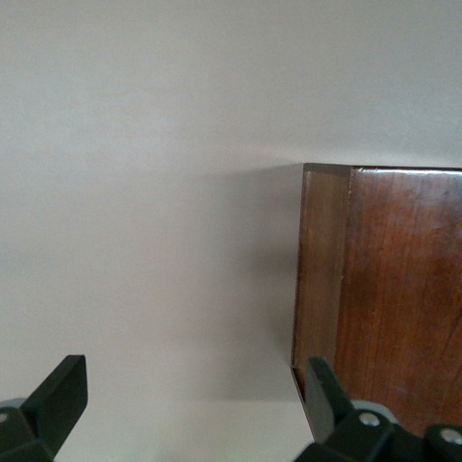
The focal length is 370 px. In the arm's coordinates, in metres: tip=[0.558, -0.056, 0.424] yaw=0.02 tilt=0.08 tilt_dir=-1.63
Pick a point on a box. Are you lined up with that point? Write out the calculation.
Box: pixel (428, 290)
Going straight down, the gripper lands at: (214, 230)
Offset right in the picture ≈ 0.225 m
Offset up in the picture ≈ -0.035 m
Picture right, in the arm's axes = (cos(yaw), sin(yaw)) = (cos(0.02), sin(0.02)) = (1.000, 0.020)
Picture up, in the arm's axes = (-sin(yaw), cos(yaw)) = (-0.020, 1.000)
Move = offset right × picture right + offset up × picture up = 0.225 × (1.000, 0.020) + (-0.035) × (-0.020, 1.000) = (0.226, -0.031) m
Goal = tip + move = (0.558, -0.056) + (0.226, -0.031) = (0.784, -0.087) m
Distance to move = √(0.226² + (-0.031)²) = 0.228 m
Lined up (within 0.02 m)? 0.228 ≥ 0.02, so no
